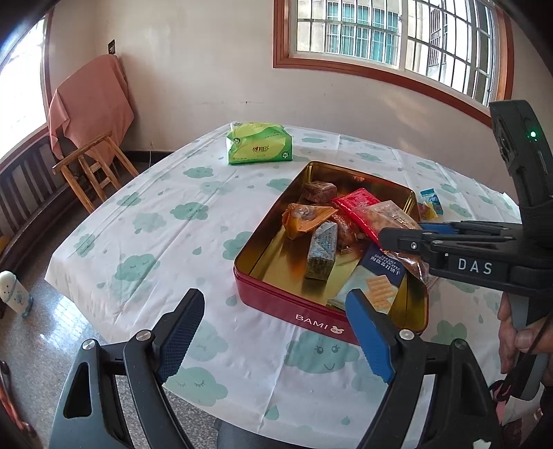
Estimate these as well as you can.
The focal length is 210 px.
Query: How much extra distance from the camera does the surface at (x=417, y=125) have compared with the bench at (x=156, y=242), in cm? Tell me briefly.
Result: Estimated 66.4 cm.
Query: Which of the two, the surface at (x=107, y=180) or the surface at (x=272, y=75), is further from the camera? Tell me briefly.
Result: The surface at (x=272, y=75) lies farther out.
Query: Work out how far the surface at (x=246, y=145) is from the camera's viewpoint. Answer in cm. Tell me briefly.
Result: About 39.9 cm from the camera.
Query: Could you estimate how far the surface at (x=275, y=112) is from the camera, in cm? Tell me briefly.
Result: Estimated at 121.6 cm.
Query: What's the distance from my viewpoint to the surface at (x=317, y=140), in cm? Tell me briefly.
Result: 54.3 cm.
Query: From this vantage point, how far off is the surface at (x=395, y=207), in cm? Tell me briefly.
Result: About 18.0 cm.
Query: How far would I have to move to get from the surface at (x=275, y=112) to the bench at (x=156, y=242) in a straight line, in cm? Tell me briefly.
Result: Around 125.8 cm.
